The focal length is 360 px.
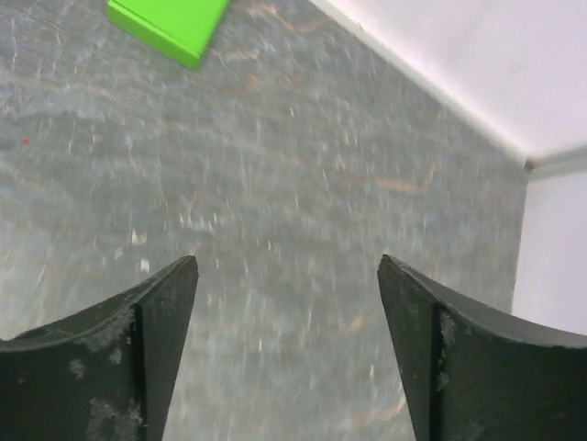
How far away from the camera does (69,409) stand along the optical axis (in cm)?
6.5

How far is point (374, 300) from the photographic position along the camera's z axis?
41.2 centimetres

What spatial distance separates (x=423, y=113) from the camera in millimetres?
489

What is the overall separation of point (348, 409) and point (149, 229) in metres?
0.275

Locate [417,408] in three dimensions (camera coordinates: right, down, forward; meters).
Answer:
(0.038, 0.057, 0.109)

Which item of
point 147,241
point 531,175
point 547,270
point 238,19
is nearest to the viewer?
point 147,241

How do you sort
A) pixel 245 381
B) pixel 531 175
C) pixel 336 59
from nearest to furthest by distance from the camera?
pixel 245 381
pixel 336 59
pixel 531 175

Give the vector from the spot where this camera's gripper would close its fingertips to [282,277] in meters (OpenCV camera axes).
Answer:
(-0.007, 0.039, 0.213)

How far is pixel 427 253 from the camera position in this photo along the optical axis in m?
0.461

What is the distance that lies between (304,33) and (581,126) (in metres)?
0.432

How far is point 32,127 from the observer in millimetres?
279

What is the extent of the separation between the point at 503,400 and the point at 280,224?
0.308m

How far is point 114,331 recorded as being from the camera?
81 mm

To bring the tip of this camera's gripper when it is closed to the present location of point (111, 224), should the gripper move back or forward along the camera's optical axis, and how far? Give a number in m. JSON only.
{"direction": "forward", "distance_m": 0.147}

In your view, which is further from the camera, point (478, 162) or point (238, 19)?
point (478, 162)

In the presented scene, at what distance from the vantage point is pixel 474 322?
79mm

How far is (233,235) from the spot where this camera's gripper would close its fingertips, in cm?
20.2

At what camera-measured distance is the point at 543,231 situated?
56.8cm

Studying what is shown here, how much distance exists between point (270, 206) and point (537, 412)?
0.316 m

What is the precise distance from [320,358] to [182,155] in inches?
9.62

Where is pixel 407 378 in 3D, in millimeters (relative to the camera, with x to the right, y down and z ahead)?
(38, 52, 118)

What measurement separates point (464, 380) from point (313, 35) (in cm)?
42.2

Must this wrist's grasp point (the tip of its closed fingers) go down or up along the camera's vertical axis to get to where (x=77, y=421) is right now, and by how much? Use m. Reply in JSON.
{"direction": "down", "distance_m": 0.021}

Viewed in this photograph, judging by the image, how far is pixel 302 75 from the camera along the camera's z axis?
403 mm

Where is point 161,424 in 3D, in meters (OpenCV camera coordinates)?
(-0.040, 0.063, 0.110)

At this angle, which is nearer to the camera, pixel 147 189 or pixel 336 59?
pixel 147 189

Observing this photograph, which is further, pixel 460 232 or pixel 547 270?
pixel 547 270
